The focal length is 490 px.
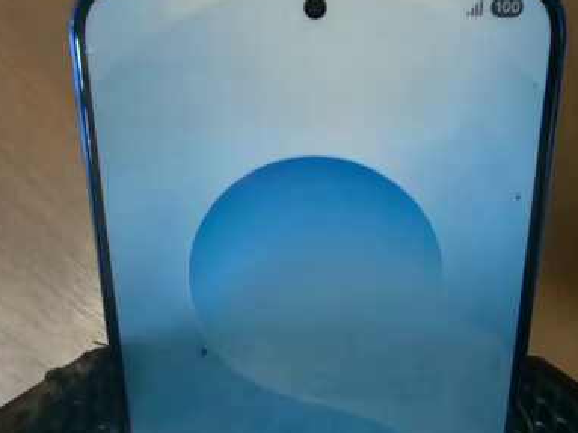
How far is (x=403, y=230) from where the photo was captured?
0.265ft

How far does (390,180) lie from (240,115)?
0.026 metres

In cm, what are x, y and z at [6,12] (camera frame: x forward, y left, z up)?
(19.6, 10.9, 7.9)

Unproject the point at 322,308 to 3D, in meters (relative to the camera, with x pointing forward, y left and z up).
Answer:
(0.087, -0.006, -0.016)

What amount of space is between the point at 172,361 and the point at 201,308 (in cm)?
1.2

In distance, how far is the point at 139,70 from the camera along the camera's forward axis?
0.256 ft

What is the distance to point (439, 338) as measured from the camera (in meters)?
0.086

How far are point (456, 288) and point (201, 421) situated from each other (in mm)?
54

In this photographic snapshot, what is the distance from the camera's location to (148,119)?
8.0cm

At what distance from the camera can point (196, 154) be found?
0.081 m

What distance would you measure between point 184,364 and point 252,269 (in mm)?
23

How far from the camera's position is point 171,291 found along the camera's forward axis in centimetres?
8.9

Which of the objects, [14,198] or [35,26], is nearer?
[35,26]

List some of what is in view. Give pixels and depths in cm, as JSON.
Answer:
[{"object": "phone", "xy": [316, 222], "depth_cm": 8.2}]

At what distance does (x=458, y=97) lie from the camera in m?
0.074

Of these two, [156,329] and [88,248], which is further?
[88,248]

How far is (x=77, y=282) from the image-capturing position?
10.73 inches
